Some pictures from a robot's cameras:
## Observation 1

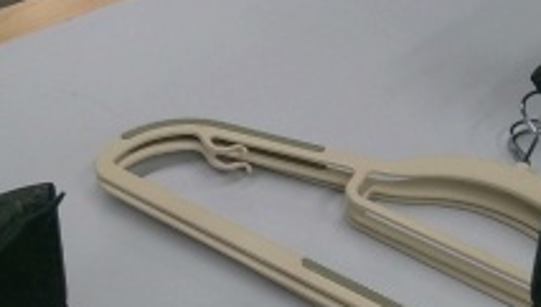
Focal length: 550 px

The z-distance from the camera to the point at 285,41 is 451 mm.
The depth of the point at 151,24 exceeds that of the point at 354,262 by 172 mm.
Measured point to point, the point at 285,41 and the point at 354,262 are 220 mm apart.
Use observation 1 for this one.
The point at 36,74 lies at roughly 402 mm from the camera.
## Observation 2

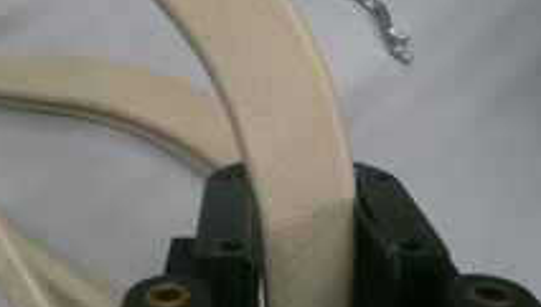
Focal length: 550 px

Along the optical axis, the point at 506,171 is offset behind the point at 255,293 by 117 mm.
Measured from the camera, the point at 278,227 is 86 mm away.
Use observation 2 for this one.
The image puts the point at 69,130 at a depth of 156 mm.
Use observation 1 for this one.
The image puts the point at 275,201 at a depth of 319 mm.
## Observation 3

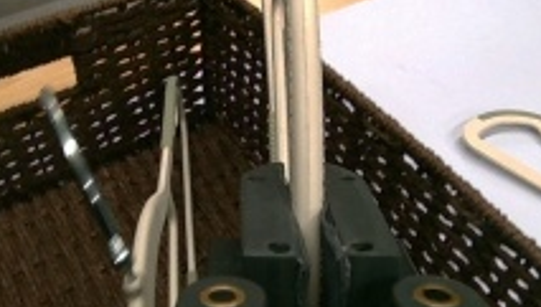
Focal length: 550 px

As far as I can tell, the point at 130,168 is 372 mm from the camera.
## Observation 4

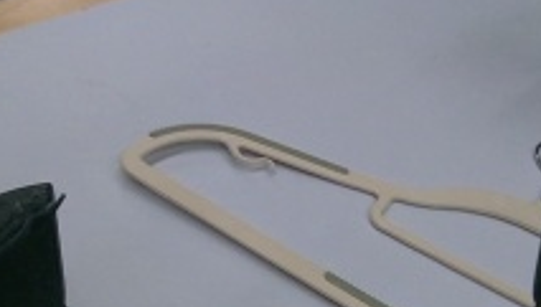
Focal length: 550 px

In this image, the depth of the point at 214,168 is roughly 323 mm.
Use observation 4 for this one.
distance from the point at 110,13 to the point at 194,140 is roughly 183 mm
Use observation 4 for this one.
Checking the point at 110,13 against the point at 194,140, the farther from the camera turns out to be the point at 110,13.
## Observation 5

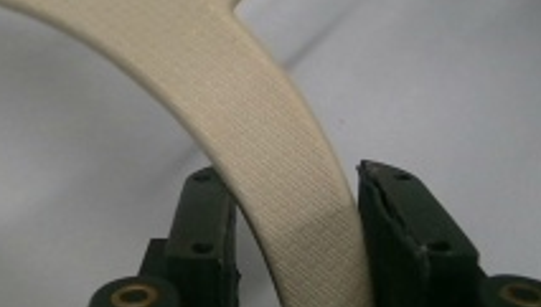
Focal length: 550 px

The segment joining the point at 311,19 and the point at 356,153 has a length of 40 mm.
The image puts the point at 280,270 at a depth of 85 mm.
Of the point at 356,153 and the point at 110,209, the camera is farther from the point at 356,153.
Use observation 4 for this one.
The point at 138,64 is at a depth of 398 mm.
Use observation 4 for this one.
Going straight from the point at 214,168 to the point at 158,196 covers 39 mm.
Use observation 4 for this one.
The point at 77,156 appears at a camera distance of 321 mm.
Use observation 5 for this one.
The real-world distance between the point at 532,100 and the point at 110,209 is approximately 121 mm.
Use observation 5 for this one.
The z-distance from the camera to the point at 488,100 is 158 mm.
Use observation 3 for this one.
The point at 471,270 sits 237 mm from the camera.
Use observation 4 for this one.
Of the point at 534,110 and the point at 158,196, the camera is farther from the point at 534,110.
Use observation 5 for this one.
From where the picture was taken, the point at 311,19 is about 153 mm away.
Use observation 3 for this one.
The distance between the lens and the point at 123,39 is 330 mm.
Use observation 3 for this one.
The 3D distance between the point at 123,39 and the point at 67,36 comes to 35 mm.
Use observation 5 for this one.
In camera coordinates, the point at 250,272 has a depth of 103 mm.
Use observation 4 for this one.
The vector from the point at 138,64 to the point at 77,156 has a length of 103 mm.
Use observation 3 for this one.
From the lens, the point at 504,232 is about 211 mm away.
